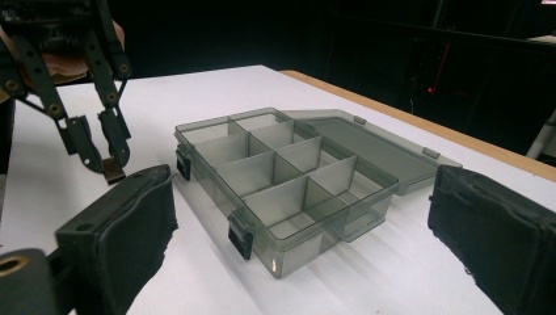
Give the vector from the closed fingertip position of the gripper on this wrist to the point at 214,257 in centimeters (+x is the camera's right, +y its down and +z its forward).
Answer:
(-5.6, 6.6, 10.1)

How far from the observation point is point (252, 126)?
0.355 meters

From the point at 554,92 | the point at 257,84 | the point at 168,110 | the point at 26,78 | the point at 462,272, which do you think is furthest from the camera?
the point at 554,92

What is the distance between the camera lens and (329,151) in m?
0.302

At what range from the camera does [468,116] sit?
5.078ft

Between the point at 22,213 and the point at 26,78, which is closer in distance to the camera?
the point at 26,78

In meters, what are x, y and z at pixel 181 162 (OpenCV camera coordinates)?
(-0.096, 0.004, 0.286)

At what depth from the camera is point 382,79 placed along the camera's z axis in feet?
5.714

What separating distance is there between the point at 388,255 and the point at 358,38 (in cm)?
175.9

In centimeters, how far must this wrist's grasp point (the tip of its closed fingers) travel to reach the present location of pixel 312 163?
20.1

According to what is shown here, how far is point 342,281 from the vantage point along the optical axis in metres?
0.203

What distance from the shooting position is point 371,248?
0.758 feet

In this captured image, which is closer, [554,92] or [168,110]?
[168,110]

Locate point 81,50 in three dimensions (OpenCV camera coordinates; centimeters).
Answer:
(-13.0, -7.2, 18.8)

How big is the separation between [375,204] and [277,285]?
10.0cm

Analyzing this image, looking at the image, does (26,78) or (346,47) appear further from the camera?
(346,47)

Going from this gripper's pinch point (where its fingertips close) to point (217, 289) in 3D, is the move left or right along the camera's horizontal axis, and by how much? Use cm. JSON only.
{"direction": "left", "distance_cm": 4.9}

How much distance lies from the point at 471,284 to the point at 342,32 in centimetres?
179.3

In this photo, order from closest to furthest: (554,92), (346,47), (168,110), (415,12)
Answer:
(168,110) < (554,92) < (415,12) < (346,47)

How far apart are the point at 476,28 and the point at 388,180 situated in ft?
5.202

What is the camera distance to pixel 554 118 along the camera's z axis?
1.224 metres

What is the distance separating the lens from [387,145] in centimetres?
37.8

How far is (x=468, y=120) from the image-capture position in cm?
155.0

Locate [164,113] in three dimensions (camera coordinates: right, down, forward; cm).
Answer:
(-17.3, -6.9, 43.8)

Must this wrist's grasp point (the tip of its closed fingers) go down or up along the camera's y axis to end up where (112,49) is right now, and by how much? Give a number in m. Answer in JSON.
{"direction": "up", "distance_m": 0.082}

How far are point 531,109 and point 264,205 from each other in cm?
172.4

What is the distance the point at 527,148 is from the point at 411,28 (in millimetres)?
903
